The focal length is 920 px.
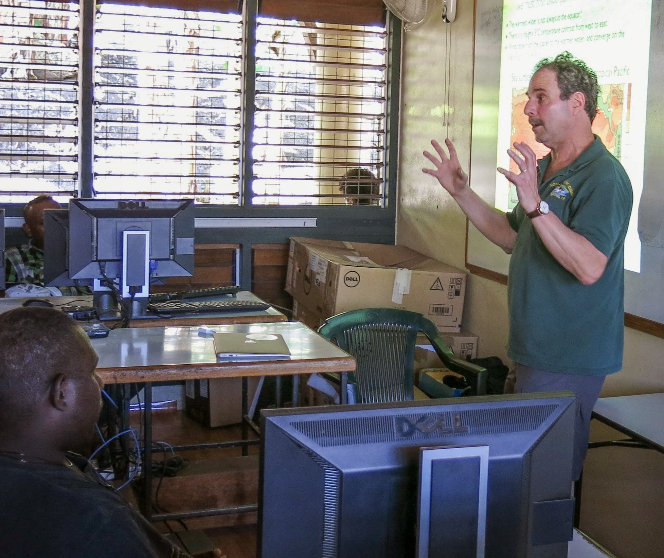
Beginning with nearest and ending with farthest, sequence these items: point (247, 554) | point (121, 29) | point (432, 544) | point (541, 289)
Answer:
point (432, 544), point (541, 289), point (247, 554), point (121, 29)

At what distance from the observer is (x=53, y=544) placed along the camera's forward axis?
1570 millimetres

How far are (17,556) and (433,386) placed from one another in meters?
2.56

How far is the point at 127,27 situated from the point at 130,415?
2.09 m

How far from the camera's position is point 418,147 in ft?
17.1

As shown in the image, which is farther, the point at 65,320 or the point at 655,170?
the point at 655,170

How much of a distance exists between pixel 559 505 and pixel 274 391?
3319 mm

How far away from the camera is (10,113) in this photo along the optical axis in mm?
4793

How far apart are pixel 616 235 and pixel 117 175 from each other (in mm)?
3174

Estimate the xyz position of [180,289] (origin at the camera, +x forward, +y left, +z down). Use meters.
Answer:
(5.04, 0.83, 0.06)

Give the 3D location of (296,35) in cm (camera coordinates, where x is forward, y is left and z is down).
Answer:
(524, 21, -140)

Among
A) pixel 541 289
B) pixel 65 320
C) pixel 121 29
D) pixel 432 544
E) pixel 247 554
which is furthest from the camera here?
pixel 121 29

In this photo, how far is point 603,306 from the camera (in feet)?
8.78

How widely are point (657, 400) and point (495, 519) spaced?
179cm

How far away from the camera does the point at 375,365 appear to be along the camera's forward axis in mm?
3843

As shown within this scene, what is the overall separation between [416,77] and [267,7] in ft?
3.07

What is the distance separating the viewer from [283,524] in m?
1.29

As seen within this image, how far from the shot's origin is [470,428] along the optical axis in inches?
53.3

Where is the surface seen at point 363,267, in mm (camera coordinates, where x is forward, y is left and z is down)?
(4493, -152, -55)

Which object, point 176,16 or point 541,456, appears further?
point 176,16

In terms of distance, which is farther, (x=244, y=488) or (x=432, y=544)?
(x=244, y=488)

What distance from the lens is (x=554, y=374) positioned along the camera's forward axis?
2.73 m

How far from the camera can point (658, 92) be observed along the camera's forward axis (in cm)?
316
